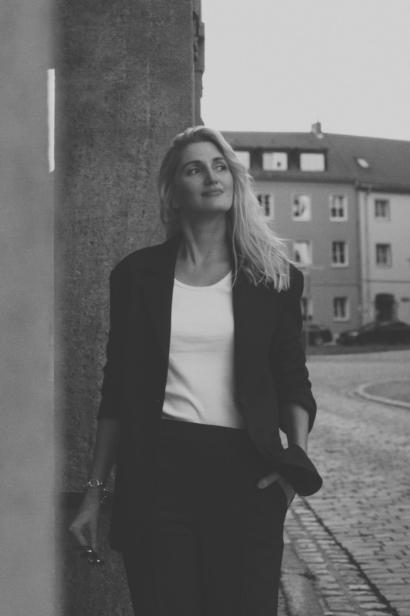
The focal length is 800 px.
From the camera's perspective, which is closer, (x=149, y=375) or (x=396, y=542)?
(x=149, y=375)

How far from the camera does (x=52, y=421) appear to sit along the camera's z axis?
1125 millimetres

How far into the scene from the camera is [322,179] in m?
48.7

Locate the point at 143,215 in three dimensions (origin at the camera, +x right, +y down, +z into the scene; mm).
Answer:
(-239, -361, 3131)

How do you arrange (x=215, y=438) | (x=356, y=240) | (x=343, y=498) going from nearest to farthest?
(x=215, y=438)
(x=343, y=498)
(x=356, y=240)

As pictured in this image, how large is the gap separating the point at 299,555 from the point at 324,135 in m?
49.4

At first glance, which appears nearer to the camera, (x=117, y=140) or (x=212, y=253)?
(x=212, y=253)

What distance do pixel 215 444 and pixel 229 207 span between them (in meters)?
0.64

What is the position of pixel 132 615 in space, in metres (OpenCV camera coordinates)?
(-0.28, 1.17, 3.07)

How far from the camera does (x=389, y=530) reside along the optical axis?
6086 millimetres

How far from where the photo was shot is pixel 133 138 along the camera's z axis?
10.3 ft

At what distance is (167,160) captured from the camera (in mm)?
2250

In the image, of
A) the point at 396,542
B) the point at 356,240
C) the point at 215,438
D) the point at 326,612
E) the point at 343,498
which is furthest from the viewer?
the point at 356,240

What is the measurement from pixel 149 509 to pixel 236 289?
583 mm

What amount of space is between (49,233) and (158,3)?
8.33ft

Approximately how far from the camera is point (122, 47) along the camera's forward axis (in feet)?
10.5

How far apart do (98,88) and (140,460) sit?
5.85ft

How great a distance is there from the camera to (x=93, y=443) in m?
3.02

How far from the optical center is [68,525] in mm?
3061

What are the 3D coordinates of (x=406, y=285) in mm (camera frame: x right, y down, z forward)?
(12570, -1397, 50156)

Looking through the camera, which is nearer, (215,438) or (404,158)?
(215,438)

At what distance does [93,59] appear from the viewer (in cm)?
320

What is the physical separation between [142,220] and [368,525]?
4040mm
